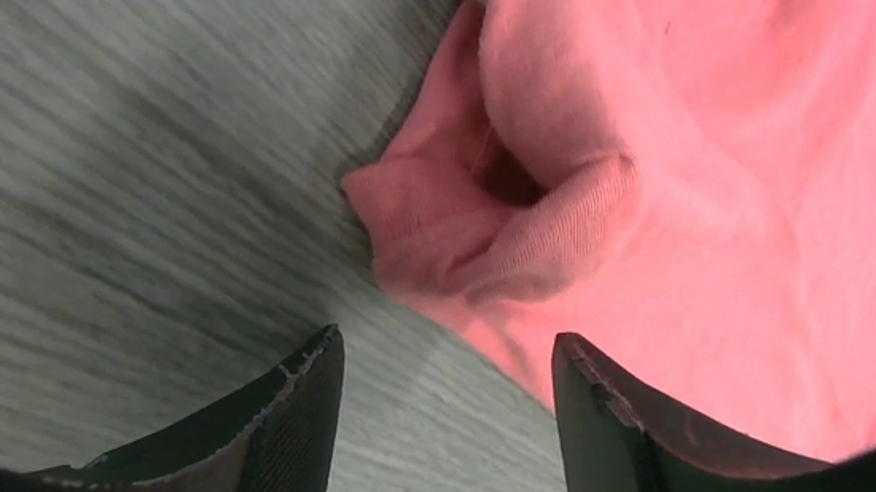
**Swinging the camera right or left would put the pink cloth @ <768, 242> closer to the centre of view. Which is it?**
Right

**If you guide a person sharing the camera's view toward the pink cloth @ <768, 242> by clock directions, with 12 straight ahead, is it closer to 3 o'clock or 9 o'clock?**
3 o'clock

